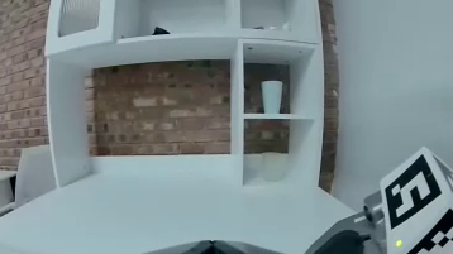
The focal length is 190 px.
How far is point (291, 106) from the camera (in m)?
0.811
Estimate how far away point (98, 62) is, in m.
0.696
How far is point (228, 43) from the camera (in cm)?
59.9
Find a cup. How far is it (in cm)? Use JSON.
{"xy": [271, 96], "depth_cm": 67.5}
